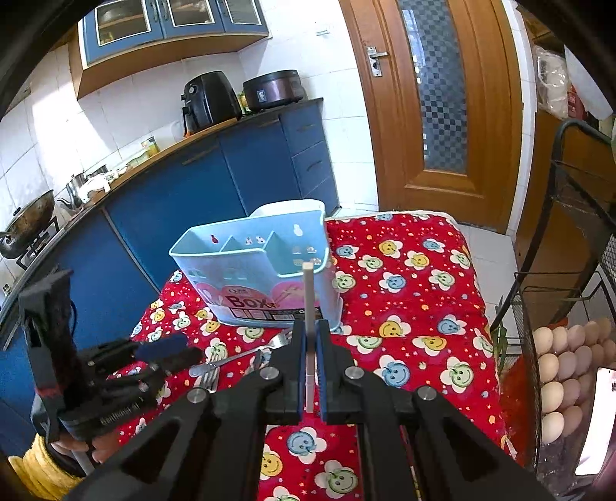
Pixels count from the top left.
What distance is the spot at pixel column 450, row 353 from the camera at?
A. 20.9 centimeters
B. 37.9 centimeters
A.

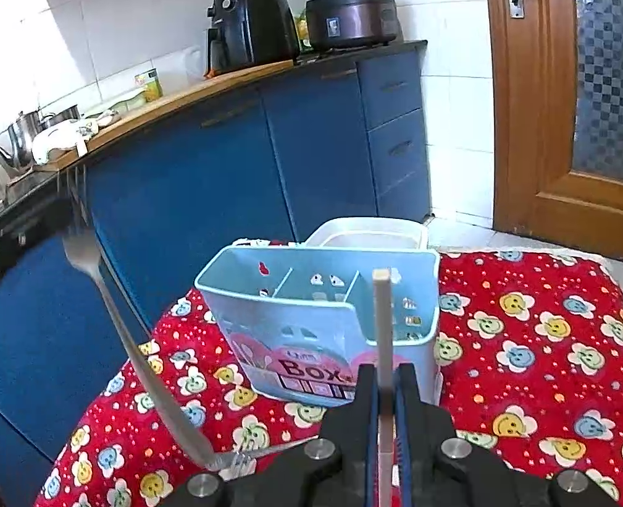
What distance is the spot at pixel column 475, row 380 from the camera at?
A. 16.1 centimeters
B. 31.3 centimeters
B.

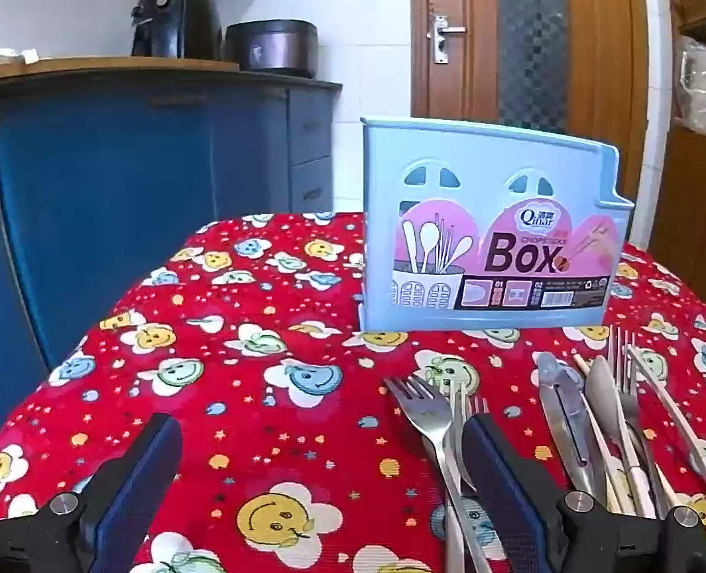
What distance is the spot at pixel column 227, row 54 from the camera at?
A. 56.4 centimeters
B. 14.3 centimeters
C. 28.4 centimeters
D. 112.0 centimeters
D.

